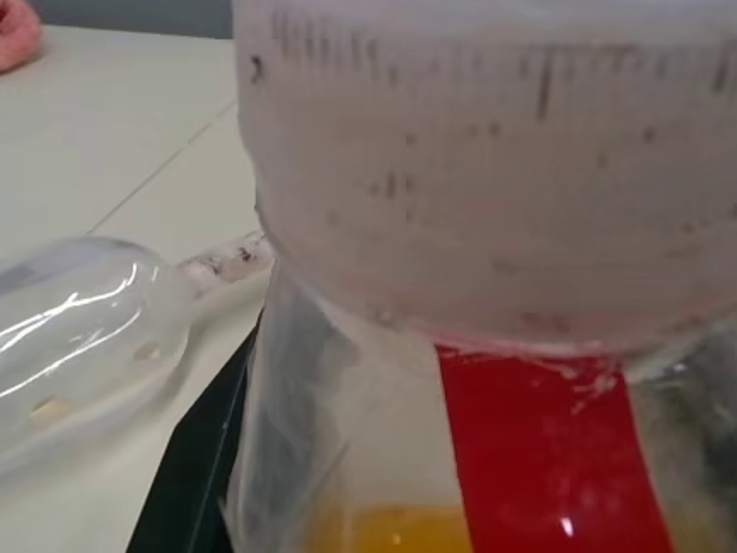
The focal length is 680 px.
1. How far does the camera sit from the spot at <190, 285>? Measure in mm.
Maybe 250 millimeters.
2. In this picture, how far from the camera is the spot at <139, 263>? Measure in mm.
238 millimeters.
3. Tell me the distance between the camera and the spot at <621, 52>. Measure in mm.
Looks like 72 millimeters.
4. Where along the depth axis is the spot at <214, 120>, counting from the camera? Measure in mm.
About 474 millimeters.
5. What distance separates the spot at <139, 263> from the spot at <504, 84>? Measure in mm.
They're about 199 millimeters apart.
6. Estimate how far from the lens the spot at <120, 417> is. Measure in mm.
About 238 millimeters from the camera.
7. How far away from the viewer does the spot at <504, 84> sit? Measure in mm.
63 millimeters, roughly.
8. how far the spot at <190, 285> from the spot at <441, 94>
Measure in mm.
About 201 millimeters.
